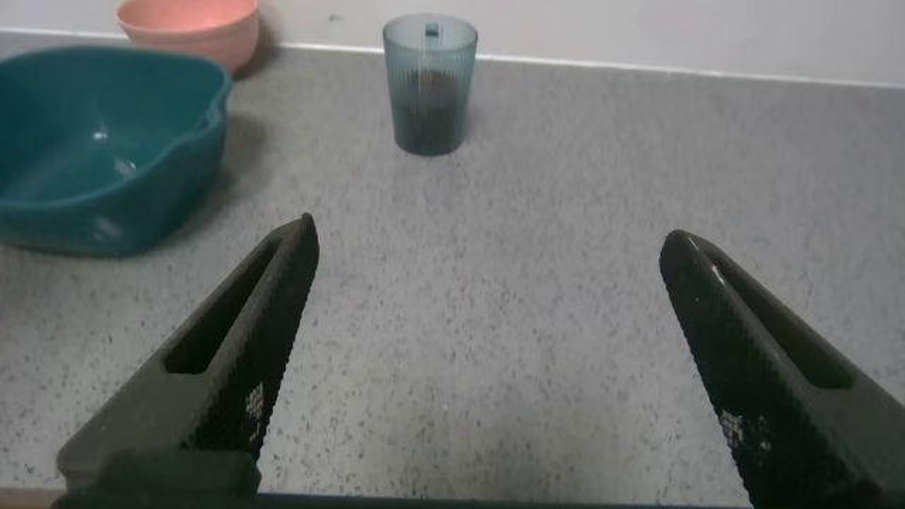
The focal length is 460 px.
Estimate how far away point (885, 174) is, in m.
0.46
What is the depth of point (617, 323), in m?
0.32
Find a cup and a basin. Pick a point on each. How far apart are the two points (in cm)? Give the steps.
Cup: at (430, 85), depth ≈ 40.4 cm
Basin: at (98, 142), depth ≈ 43.8 cm
Difference across the image ≈ 32.5 cm
Depth difference = 43.8 - 40.4 = 3.4 cm
Distance = √(difference across the image² + depth difference²) = √(32.5² + 3.4²) = 32.7 cm
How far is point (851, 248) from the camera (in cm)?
38.1
